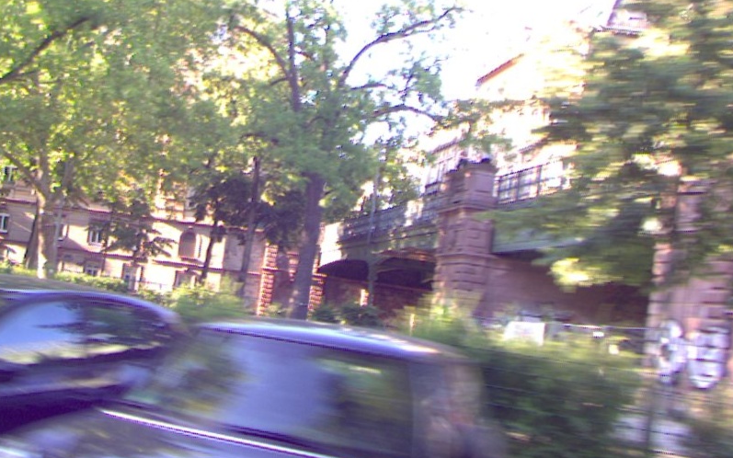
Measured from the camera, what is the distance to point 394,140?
133ft

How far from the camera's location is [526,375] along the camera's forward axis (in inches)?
432

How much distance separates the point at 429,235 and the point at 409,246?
8.50ft

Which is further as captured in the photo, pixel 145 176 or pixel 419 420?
pixel 145 176

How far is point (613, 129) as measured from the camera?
34.1 ft

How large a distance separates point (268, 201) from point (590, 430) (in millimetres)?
37428

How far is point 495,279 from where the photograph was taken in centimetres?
3596

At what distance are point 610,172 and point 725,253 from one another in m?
1.69

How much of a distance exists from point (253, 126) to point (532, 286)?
12.6 m

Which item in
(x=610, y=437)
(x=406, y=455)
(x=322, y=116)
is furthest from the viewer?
(x=322, y=116)

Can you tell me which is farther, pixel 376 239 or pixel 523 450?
pixel 376 239

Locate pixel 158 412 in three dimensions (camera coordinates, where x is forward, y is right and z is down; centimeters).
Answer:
(369, -87, 74)

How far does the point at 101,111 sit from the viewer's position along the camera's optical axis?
31.8 metres

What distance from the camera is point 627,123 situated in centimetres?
1036

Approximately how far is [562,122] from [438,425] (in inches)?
272

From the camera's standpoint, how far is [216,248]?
62854 mm

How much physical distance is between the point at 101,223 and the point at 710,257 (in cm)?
4675

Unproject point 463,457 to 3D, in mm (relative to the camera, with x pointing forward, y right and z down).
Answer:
(3751, 385, 894)

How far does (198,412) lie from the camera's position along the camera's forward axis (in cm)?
382

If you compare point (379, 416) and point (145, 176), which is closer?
point (379, 416)

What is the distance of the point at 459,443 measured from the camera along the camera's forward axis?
3.74 metres

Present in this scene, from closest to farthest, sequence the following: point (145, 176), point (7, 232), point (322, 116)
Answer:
point (322, 116) < point (145, 176) < point (7, 232)

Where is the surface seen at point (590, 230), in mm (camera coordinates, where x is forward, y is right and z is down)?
(13146, 2991, 48)
